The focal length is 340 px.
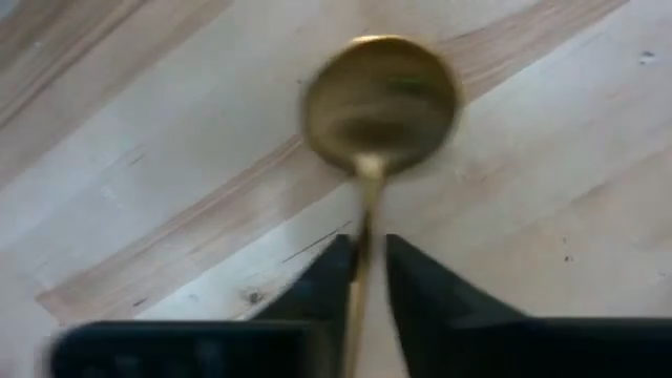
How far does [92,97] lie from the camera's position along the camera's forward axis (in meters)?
0.087

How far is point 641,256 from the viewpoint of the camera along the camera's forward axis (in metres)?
0.102

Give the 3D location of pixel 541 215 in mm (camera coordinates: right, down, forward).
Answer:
(59, 7, 98)

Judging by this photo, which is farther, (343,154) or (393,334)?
(393,334)

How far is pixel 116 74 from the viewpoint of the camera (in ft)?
0.281

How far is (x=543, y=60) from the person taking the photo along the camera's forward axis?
8.4cm

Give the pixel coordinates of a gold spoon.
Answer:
(380, 100)

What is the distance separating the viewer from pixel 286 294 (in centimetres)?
6.7

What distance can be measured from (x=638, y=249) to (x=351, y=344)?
9.3cm

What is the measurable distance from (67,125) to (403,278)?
0.097 m

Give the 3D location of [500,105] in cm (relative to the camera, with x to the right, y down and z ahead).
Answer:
(4.2, -2.2, 8.7)

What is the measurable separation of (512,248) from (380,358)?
0.188 ft

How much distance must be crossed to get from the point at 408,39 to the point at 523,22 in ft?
0.091

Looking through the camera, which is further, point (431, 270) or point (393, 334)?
point (393, 334)

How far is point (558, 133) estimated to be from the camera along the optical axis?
0.090m

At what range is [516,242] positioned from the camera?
10.1 centimetres

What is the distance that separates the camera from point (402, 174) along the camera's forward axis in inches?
3.59
